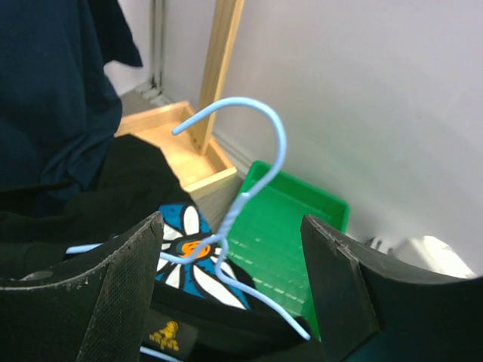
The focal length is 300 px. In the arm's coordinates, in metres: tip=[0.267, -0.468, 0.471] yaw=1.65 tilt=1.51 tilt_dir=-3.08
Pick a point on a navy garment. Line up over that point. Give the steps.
Navy garment: pixel (61, 107)
Spot straight below the gripper: (177, 343)
Gap right in the picture ≈ -0.216 m
Gap up in the picture ≈ 0.275 m
Picture right, in the arm's axes = (cos(yaw), sin(yaw)) = (cos(1.65), sin(1.65)) = (-0.079, 0.997)
Picture up, in the arm's axes = (-sin(yaw), cos(yaw)) = (-0.997, -0.079)
Move = gap right × picture right + gap up × picture up = -0.216 × (-0.079, 0.997) + 0.275 × (-0.997, -0.079) = (-0.257, -0.237) m
New position = tip + move = (0.267, -0.468) + (-0.257, -0.237) = (0.010, -0.705) m
Length of the move = √((-0.257)² + (-0.237)²) = 0.350 m
Lined up already (within 0.02 m)? 0.350 ≥ 0.02, so no
